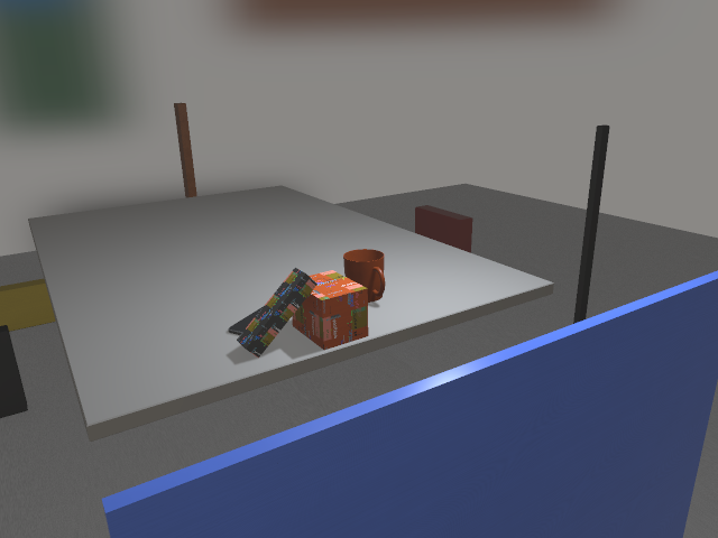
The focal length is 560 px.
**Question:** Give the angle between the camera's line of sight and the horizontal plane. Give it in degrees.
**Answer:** 19 degrees

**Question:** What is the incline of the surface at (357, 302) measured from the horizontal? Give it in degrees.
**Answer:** 90 degrees

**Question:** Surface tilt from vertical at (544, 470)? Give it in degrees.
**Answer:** 0 degrees

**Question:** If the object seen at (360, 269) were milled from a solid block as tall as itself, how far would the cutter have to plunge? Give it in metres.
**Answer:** 0.094 m

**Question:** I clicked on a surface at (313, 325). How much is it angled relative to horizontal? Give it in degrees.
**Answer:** 90 degrees

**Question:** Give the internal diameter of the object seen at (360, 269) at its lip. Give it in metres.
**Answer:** 0.088 m

